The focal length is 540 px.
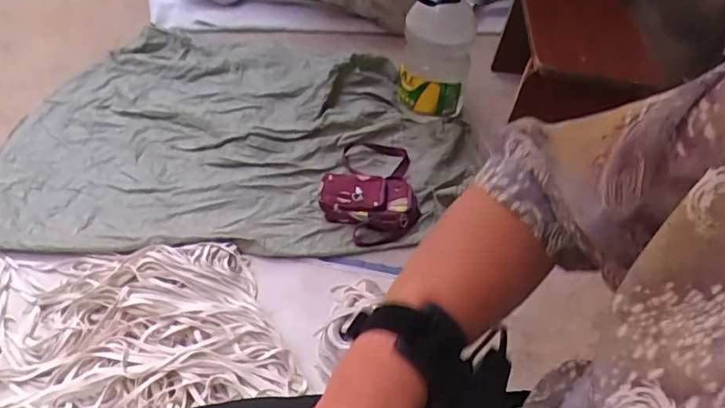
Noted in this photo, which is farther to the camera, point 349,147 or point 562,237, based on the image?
point 349,147

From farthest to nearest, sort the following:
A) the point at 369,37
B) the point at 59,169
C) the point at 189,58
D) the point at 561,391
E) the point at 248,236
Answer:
1. the point at 369,37
2. the point at 189,58
3. the point at 59,169
4. the point at 248,236
5. the point at 561,391

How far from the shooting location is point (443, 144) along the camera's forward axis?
133.9 centimetres

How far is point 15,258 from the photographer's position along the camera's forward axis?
98.3 cm

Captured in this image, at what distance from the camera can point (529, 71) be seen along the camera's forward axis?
117.5 cm

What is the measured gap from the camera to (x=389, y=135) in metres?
1.41

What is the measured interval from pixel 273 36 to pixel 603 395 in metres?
1.54

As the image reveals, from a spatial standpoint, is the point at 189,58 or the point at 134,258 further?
the point at 189,58

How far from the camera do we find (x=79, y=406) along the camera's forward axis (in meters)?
0.79

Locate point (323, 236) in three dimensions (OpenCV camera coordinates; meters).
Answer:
(-0.078, 0.064, 1.073)

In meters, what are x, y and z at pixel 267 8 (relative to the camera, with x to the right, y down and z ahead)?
(-0.357, -0.731, 2.001)

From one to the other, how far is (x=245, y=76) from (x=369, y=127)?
1.316 feet

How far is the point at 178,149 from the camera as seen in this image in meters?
1.23

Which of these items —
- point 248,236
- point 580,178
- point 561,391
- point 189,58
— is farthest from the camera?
point 189,58

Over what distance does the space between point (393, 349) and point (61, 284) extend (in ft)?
2.80

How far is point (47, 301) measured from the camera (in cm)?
90.9

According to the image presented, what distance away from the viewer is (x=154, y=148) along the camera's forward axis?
1.23m

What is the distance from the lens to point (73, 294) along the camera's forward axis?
0.91 m

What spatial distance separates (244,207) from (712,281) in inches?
38.33

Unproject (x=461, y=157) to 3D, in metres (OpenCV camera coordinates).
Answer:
(0.244, -0.114, 1.325)

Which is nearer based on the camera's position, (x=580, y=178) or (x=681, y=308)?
(x=681, y=308)

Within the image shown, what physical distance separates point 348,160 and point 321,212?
0.19 m

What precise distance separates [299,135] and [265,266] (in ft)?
1.40
